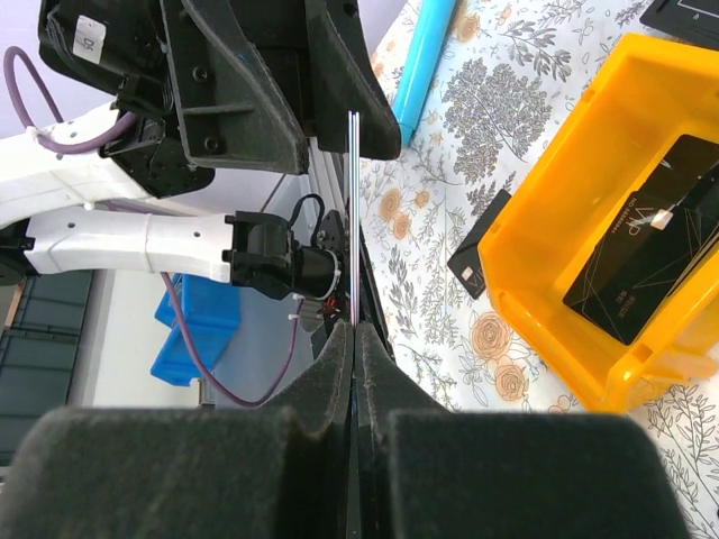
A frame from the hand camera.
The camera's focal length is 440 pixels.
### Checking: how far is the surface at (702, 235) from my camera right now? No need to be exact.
24 cm

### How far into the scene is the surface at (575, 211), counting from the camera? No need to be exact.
29 cm

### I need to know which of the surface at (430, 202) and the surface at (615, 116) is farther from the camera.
The surface at (430, 202)

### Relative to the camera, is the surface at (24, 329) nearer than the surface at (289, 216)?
No

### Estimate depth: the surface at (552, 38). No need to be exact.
37 cm

